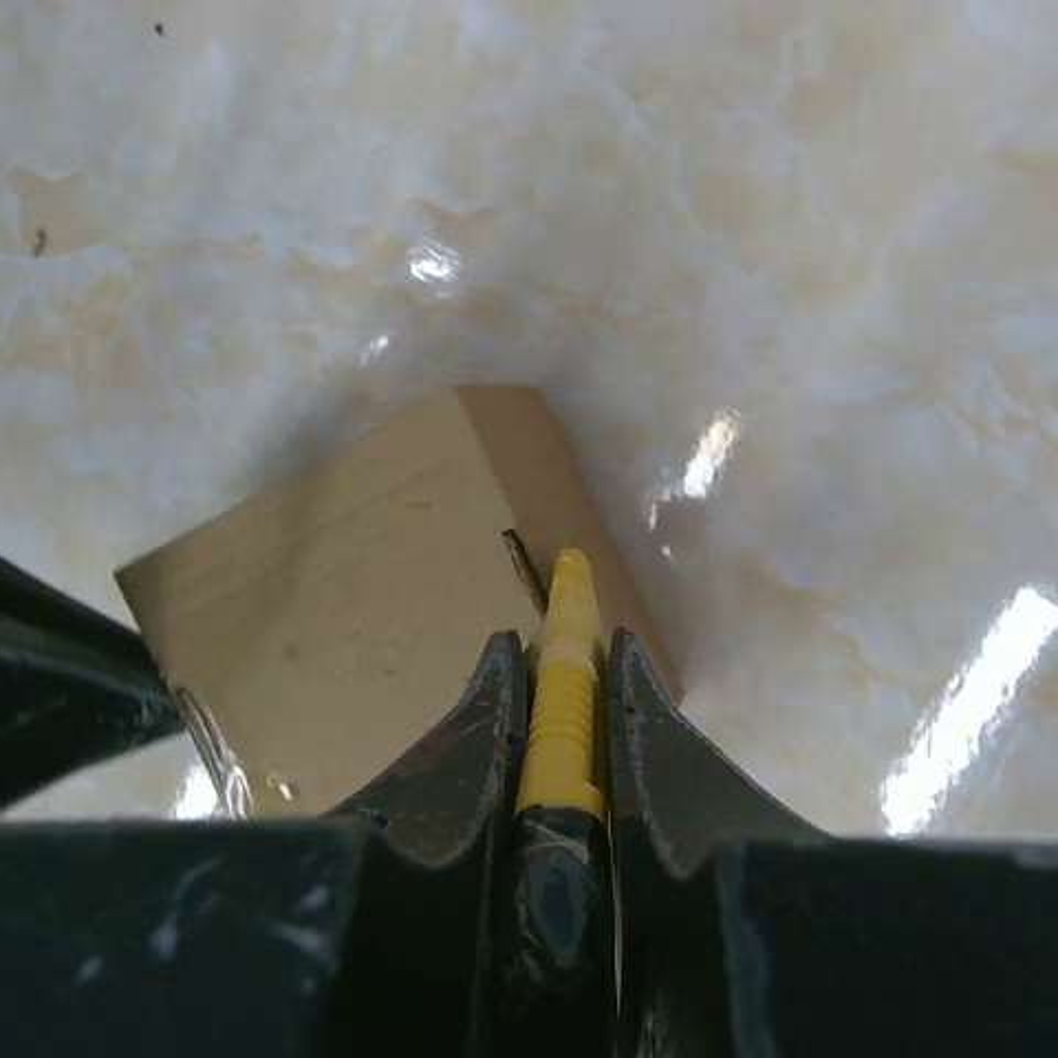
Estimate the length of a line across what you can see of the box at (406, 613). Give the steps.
True span ≈ 12.4 cm
Edge pixels: (188, 718), (602, 520)
Span in the image = √((602 - 188)² + (718 - 520)²) = 459 px
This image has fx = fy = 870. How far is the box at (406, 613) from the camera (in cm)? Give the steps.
Distance = focal length · true span / span in the image = 870 · 12.4 / 459 = 23.5 cm
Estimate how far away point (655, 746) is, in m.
0.095
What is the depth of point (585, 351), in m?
0.253
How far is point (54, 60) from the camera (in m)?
0.285
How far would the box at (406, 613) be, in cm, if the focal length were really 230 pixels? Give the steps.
Distance = focal length · true span / span in the image = 230 · 12.4 / 459 = 6.2 cm
